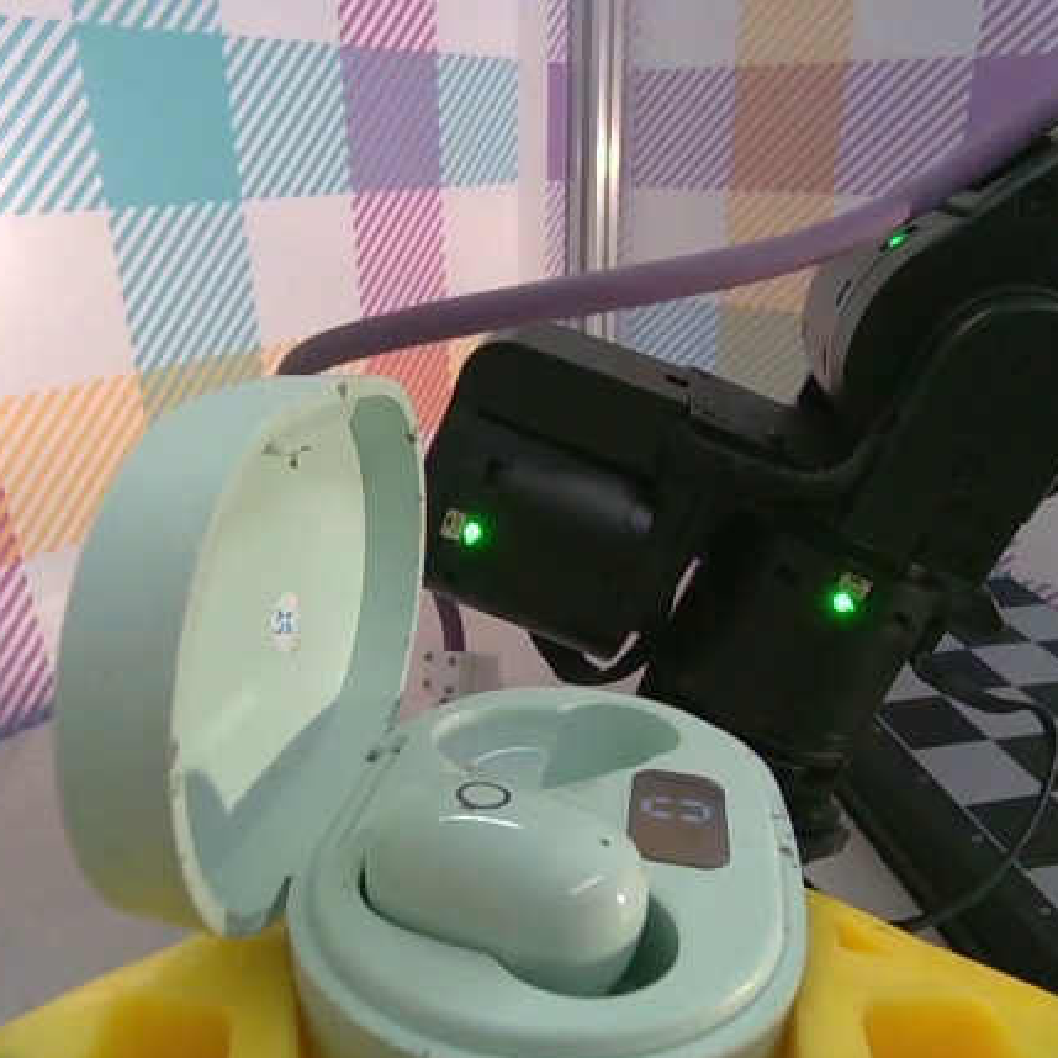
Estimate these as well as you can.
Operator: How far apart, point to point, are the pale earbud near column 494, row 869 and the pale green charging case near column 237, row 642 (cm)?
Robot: 3.1
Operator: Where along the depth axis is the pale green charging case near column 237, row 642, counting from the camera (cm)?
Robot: 8.1
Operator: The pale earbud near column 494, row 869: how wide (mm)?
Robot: 12
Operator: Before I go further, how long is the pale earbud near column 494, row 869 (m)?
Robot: 0.020
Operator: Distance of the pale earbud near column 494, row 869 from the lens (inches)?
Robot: 2.6
